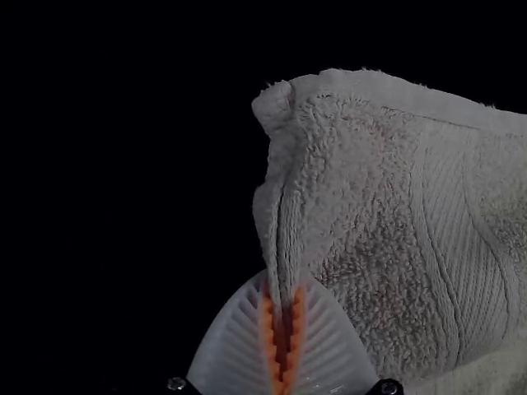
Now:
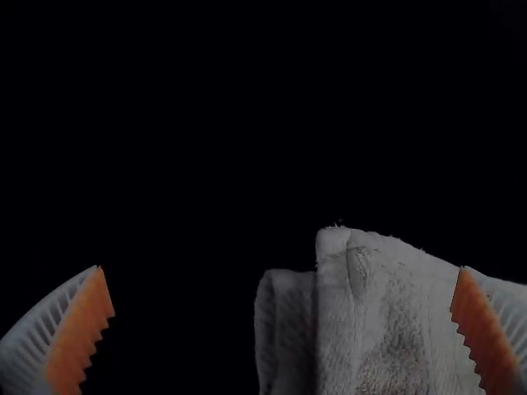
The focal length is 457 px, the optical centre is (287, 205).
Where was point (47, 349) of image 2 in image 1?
on the gripper
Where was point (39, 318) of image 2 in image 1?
on the gripper
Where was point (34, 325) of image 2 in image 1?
on the gripper
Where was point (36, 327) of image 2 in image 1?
on the gripper
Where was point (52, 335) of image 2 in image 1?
on the gripper
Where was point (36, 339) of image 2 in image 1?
on the gripper
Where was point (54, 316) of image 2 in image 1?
on the gripper
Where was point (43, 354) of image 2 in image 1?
on the gripper
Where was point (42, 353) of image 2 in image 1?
on the gripper
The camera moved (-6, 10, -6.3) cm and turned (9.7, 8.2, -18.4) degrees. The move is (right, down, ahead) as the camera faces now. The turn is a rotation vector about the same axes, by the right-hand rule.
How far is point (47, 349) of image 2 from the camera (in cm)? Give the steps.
Same point in image 1: it moves with the camera, so can't triangulate
Depth ≈ 7.9 cm
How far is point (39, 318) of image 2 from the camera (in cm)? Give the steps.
Same point in image 1: it moves with the camera, so can't triangulate
Depth ≈ 8.6 cm
